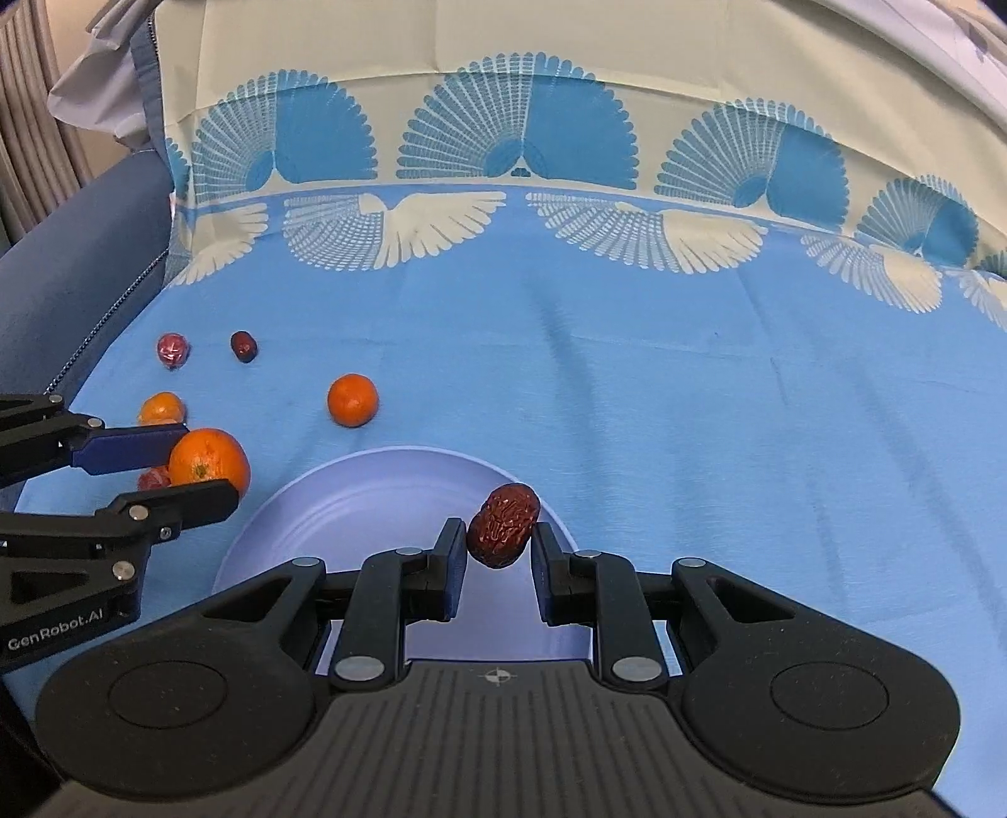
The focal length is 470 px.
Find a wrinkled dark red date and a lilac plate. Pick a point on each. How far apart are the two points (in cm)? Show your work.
Wrinkled dark red date: pixel (501, 526), depth: about 13.8 cm
Lilac plate: pixel (372, 501), depth: about 26.6 cm
Offset across the image: about 7.7 cm
Depth offset = 26.6 - 13.8 = 12.8 cm
Distance = sqrt(offset across the image^2 + depth offset^2) = sqrt(7.7^2 + 12.8^2) = 14.9 cm
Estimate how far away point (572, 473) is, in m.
0.278
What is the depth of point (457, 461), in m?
0.261
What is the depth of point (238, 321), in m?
0.403
